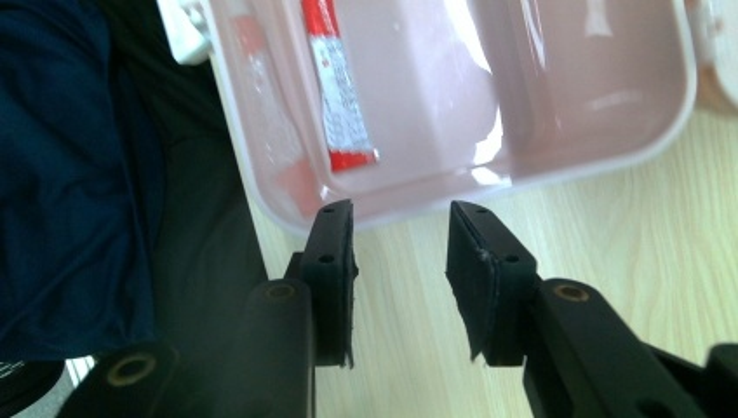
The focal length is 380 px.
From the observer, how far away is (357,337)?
0.917ft

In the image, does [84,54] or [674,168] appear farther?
[84,54]

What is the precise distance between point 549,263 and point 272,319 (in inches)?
9.64

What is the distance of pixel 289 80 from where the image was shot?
0.248 metres

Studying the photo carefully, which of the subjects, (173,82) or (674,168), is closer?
(674,168)

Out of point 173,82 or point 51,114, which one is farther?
point 173,82

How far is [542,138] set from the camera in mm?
251

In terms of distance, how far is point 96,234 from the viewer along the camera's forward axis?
0.311 meters

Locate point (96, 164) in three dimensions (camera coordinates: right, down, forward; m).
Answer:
(-0.221, -0.037, 0.306)

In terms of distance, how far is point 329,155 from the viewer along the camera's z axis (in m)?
0.258

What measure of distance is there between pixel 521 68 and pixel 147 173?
310mm

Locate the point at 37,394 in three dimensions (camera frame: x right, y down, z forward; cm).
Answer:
(-36.9, 20.6, 42.1)

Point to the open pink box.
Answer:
(557,166)

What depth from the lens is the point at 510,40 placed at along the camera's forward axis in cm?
24.3

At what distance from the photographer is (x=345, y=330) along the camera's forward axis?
7.9 centimetres

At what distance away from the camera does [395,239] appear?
0.881ft

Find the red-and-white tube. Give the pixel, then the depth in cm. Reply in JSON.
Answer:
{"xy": [338, 96], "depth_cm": 24.5}

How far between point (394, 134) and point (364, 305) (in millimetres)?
124

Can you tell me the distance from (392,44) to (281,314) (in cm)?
22.7
